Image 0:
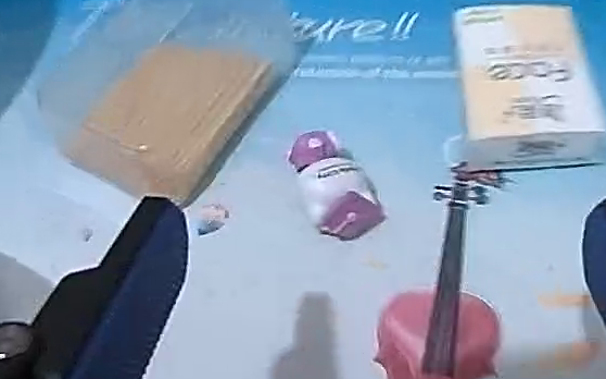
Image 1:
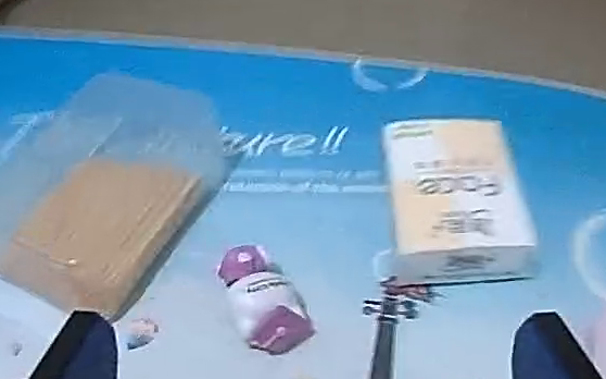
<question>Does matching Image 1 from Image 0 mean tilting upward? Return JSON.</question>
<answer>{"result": "yes"}</answer>
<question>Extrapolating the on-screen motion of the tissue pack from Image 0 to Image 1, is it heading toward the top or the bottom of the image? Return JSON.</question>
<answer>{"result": "the bottom"}</answer>
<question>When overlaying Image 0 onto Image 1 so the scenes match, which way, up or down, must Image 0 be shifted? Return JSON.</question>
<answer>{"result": "down"}</answer>
